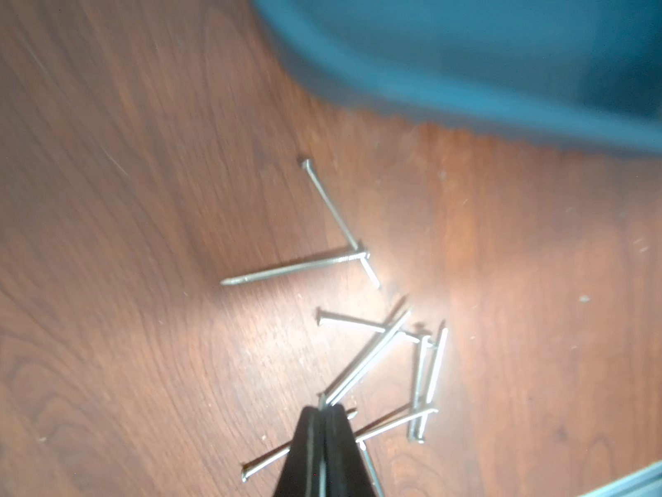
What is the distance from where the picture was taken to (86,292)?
132 mm

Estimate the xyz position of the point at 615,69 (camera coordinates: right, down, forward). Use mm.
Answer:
(145, -85, 144)

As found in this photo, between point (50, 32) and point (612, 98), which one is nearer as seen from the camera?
point (50, 32)

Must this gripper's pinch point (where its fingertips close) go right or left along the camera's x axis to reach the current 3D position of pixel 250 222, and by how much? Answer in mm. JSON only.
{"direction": "left", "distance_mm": 39}

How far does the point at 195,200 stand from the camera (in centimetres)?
13.1

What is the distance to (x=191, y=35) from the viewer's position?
4.62 inches

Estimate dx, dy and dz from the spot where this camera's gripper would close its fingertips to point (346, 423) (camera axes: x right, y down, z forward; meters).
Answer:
(0.006, -0.003, -0.013)

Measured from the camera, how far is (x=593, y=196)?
0.537 ft

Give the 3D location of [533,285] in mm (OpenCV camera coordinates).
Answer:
(123, 21, 171)

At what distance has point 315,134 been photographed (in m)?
0.13

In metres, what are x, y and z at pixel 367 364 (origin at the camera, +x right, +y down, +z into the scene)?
(0.021, 0.064, 0.164)

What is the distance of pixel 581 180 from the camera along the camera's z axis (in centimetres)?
16.0

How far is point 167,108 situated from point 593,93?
0.21 metres

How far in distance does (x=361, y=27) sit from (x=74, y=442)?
24.4cm

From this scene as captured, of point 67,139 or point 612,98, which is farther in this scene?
point 612,98

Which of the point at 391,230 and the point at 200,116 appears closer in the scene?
the point at 200,116

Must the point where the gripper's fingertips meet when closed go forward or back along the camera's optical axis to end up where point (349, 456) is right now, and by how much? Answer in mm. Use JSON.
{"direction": "back", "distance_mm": 27}

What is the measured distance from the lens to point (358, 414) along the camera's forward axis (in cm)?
17.1

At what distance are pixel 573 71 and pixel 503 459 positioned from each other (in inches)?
9.08

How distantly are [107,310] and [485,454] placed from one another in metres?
0.25

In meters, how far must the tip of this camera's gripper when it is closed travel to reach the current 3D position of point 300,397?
0.07

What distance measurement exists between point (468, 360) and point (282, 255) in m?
0.13

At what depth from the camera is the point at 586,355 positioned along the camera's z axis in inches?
7.45

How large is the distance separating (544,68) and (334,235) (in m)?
0.13

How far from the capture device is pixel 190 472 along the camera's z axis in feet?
0.53
